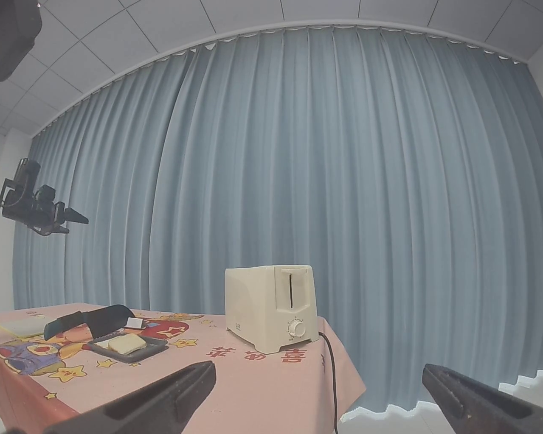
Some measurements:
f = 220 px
**Checking: how far is the point at (482,323) from my camera right now, in feet? Round it. Format: JSON**
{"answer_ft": 3}

**Please identify which of the point at (167,401) and the point at (240,131) is nearest the camera. Format: JSON**
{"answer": "point at (167,401)"}

**By what amount is the point at (422,104) deeper than the point at (496,194), in feet? Round it. Format: JSON**
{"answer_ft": 1}

**Range to the point at (156,151), in feet? Round it. Format: JSON**
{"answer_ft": 5}

**What's the camera's distance to the point at (269,254), in feet? Round it. Format: JSON**
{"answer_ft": 4}

